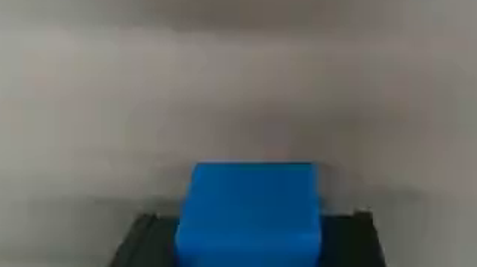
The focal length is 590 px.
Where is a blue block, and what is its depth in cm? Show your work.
Position in the image: (249, 230)
Opposite edges: (178, 255), (317, 255)
Apparent size = 317 - 178 = 139 px
Physical size ~ 2.9 cm
Depth = focal length * physical size / apparent size = 590 * 2.9 / 139 = 12.3 cm
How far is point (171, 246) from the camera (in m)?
0.126
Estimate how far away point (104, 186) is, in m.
0.168
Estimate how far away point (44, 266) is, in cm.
17.6
